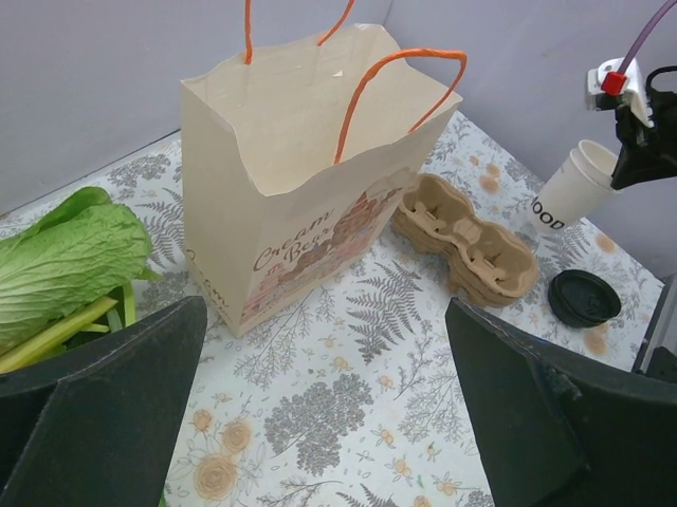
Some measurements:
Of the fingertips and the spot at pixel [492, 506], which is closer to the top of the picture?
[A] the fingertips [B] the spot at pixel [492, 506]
A

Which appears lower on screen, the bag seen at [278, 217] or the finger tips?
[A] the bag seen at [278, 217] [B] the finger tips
B

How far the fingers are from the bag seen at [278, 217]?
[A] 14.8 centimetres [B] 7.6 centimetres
A

